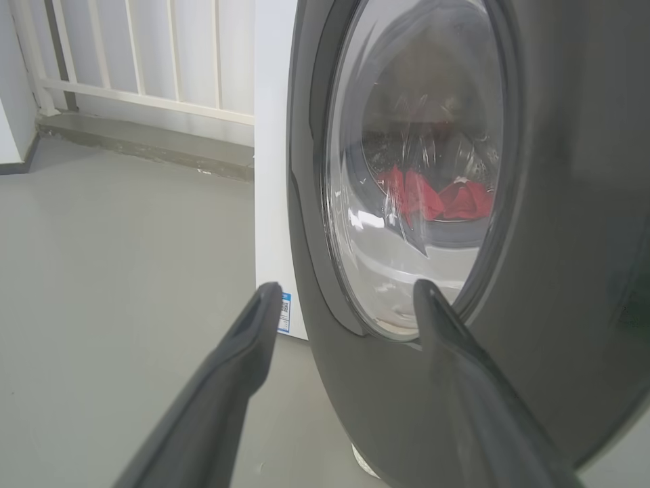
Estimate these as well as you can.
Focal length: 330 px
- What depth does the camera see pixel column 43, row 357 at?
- Somewhere near 24.7 inches.
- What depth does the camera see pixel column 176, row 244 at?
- Somewhere near 40.0 inches.
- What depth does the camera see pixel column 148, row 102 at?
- Somewhere near 54.6 inches.
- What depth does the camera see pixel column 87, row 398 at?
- Somewhere near 22.3 inches.
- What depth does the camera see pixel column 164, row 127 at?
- Somewhere near 59.5 inches.
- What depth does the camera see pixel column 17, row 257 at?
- Somewhere near 35.0 inches.
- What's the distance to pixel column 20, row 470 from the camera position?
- Its depth is about 18.0 inches.
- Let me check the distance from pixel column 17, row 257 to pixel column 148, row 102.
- That's roughly 31.1 inches.
